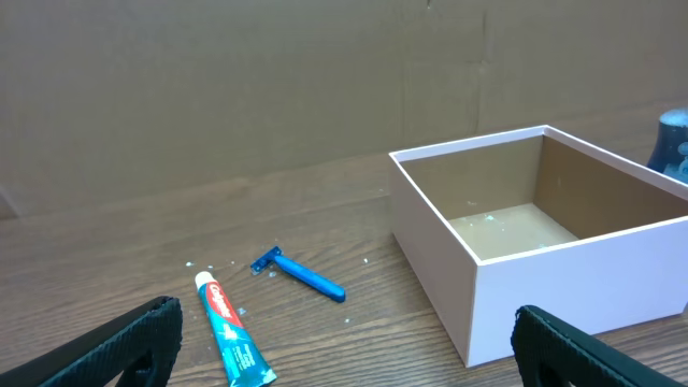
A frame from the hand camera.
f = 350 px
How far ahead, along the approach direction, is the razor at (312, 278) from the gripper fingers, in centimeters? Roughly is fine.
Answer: The razor at (312, 278): 20 cm.
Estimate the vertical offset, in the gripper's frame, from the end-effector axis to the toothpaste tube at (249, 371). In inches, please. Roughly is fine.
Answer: You'd move 7 in down.
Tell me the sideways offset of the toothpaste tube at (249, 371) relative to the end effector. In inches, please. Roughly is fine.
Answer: Approximately 3 in to the left.
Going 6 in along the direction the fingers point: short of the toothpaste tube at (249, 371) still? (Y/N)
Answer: N
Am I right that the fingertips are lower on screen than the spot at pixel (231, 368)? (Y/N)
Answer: N.
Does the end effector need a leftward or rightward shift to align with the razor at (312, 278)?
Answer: Easy: left.
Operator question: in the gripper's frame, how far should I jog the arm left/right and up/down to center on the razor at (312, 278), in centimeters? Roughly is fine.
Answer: The gripper should go 3 cm to the left and 15 cm down.
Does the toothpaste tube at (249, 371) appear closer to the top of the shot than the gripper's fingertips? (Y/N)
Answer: N.
